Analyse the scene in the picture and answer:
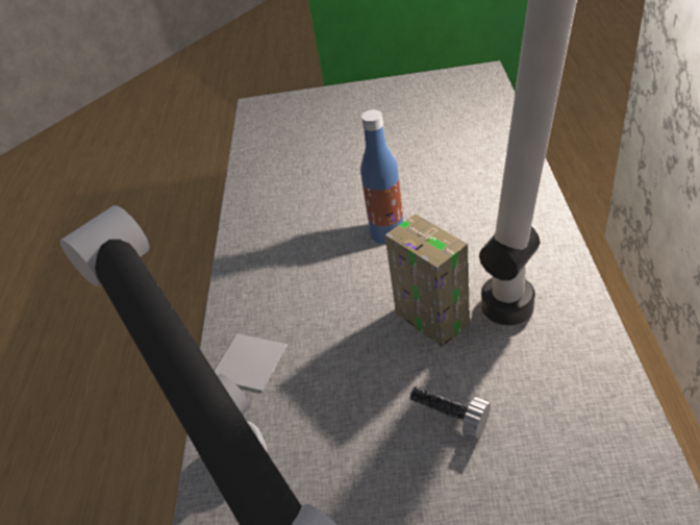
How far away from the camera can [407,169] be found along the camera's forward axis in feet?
4.065

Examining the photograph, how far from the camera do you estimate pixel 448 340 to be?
0.923 meters

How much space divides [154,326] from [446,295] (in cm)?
42.3

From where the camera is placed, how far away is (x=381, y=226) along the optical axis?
106.9cm

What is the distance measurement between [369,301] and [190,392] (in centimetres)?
52.1

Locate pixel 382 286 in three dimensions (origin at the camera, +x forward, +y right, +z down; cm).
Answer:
(102.5, 5.2, 3.9)

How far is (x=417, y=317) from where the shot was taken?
0.930 metres

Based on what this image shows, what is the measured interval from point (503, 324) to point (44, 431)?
1.303 metres

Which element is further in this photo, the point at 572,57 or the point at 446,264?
the point at 572,57

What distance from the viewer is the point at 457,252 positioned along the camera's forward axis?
2.719 feet

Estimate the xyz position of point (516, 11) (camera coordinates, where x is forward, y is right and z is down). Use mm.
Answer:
(1765, 455, -685)

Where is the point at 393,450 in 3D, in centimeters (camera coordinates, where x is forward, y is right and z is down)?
(81.8, 5.5, 23.7)

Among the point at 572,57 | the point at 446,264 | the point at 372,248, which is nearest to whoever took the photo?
the point at 446,264

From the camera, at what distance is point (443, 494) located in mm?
767

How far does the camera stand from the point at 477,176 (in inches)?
46.96

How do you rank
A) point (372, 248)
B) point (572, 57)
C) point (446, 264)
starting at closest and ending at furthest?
point (446, 264) < point (372, 248) < point (572, 57)

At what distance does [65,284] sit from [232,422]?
70.60 inches

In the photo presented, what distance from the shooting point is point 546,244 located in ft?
3.416

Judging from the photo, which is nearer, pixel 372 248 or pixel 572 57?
pixel 372 248

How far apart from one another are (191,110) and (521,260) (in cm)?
223.7

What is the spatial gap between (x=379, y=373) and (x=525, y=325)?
22.2 centimetres

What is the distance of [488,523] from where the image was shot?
73.4 centimetres
